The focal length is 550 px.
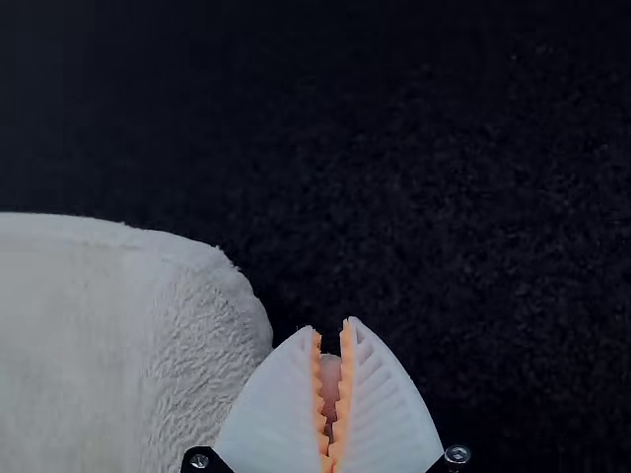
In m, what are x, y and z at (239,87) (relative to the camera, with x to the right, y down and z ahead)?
(-0.030, -0.057, 0.186)

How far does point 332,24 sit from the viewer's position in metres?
0.182

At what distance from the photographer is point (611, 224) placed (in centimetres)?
11.8

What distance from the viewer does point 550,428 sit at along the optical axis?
0.106 meters

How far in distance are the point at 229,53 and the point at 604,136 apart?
0.141m

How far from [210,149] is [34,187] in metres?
0.104

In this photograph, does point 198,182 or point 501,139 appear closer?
point 501,139

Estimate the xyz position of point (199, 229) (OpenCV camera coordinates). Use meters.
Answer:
(-0.038, -0.005, 0.165)

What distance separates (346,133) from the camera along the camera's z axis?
159 mm

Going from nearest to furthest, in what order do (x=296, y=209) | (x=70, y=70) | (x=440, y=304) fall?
(x=440, y=304) → (x=296, y=209) → (x=70, y=70)

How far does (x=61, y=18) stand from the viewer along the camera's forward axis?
0.299 metres

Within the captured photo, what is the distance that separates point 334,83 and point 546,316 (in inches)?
3.91

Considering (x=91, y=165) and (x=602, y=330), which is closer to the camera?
(x=602, y=330)

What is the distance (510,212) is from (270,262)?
0.217 feet

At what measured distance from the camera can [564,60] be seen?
0.461 feet

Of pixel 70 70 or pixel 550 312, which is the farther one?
pixel 70 70

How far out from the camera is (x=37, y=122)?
244mm

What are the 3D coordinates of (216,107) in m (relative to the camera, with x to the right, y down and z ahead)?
(-0.038, -0.049, 0.186)

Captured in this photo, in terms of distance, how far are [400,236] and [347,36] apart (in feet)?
0.264

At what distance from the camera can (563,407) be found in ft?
0.349

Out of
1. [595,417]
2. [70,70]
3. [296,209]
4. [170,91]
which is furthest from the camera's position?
[70,70]

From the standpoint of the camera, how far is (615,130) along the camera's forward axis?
0.126m

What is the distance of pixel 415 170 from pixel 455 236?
0.023 metres
